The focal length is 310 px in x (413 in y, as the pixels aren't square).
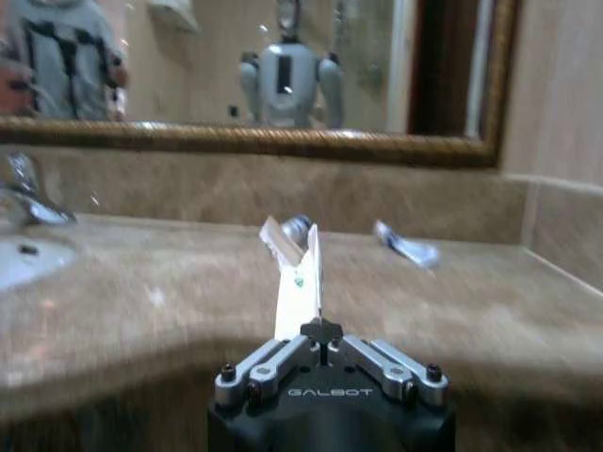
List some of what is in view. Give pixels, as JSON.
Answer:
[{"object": "wrapper", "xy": [301, 278]}]

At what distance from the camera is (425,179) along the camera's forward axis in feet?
2.26

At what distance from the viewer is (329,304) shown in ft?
1.38

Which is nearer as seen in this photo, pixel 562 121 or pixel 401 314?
pixel 401 314

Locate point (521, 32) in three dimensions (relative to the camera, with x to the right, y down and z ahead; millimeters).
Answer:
(455, -315, 635)

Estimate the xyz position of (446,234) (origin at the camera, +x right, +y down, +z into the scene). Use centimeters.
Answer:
(32.8, 0.2, 70.4)

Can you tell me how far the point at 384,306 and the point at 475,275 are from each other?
0.23 meters

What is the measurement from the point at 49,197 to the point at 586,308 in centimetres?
111.9

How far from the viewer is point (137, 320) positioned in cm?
36.7

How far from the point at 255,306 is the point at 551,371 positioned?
34.6cm

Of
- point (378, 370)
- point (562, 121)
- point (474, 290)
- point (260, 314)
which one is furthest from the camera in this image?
point (562, 121)

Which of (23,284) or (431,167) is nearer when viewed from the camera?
(23,284)

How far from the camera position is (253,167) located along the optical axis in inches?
28.28

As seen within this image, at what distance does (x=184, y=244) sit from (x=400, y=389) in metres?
0.57

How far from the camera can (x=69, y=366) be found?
0.29 meters

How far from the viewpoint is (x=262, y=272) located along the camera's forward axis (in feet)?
1.68

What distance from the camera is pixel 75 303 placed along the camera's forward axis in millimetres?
395

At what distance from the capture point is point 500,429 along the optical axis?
0.34 m
